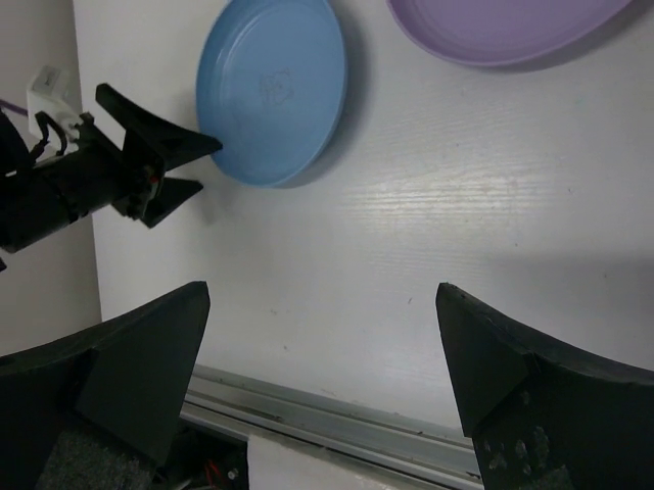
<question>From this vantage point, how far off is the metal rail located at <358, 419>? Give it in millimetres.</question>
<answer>396 millimetres.</answer>
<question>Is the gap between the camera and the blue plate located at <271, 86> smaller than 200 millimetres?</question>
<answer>No.</answer>
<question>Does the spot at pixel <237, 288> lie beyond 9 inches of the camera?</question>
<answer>Yes.</answer>
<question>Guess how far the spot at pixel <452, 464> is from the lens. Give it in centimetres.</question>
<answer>34.7 centimetres.</answer>
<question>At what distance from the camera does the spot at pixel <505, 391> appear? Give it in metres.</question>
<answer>0.089 metres.</answer>
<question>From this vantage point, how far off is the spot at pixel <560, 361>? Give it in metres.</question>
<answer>0.077 metres.</answer>
